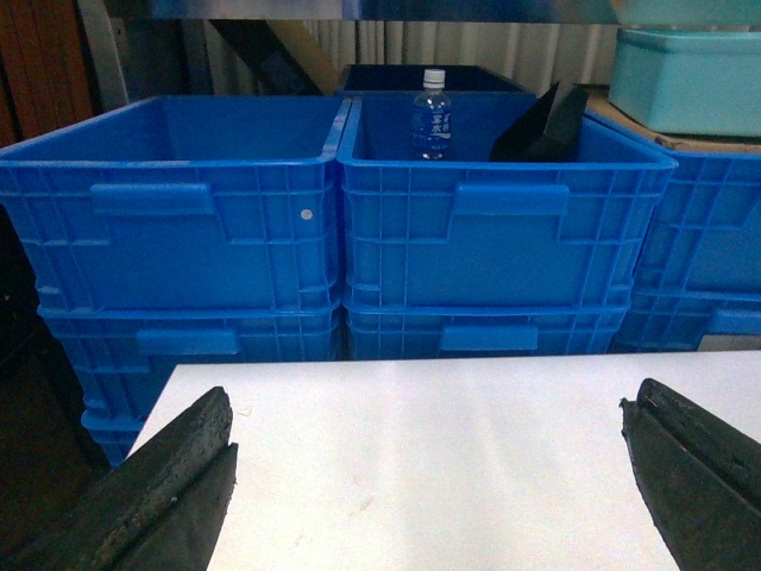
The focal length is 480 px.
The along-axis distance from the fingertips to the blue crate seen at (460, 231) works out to 35 cm.
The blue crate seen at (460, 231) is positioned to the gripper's right.
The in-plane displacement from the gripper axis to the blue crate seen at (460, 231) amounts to 6 cm right and 11 cm down.
